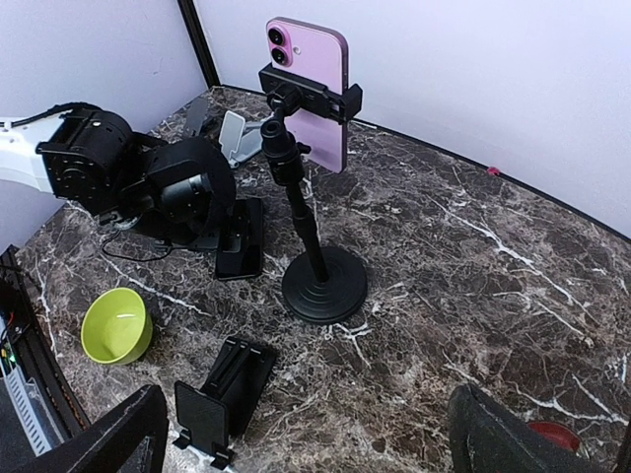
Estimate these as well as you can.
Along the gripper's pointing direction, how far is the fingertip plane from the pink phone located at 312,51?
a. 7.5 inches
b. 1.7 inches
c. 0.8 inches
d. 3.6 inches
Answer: a. 7.5 inches
